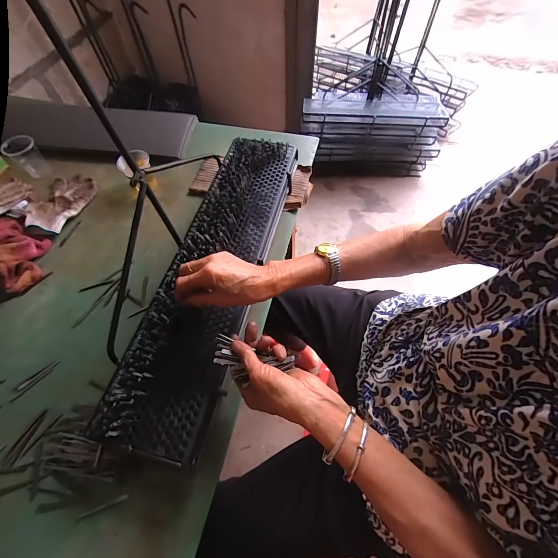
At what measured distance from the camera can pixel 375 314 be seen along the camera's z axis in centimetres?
51.4

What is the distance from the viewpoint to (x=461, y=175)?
1.91 meters

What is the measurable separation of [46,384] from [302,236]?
42.50 inches

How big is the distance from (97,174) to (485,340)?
2.701 feet

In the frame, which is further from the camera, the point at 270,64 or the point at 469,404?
the point at 270,64

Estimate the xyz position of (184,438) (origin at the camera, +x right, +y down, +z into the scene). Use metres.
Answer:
(-0.118, 0.200, 0.353)

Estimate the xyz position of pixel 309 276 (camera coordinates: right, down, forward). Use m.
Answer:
(0.043, -0.004, 0.392)

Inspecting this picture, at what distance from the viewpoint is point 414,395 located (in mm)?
351

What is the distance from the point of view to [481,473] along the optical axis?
23.9 centimetres

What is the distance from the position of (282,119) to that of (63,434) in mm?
1688

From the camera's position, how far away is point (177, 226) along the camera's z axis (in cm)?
62.2

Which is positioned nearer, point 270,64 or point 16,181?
point 16,181

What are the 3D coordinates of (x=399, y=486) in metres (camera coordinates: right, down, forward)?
(0.112, 0.194, 0.262)

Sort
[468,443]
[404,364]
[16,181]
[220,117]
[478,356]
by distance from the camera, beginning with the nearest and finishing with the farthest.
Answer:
[478,356] → [468,443] → [404,364] → [16,181] → [220,117]

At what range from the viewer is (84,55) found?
1.16 meters

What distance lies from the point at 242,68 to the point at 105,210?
3.732 ft

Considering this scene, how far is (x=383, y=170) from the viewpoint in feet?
4.95

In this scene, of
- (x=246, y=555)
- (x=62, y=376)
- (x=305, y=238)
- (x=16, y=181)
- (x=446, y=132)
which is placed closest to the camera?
(x=246, y=555)

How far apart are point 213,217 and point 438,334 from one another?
389 mm

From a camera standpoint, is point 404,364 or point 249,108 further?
point 249,108

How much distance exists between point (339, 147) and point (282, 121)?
442 millimetres

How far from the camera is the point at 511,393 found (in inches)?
8.93

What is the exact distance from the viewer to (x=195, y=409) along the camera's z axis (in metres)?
0.37
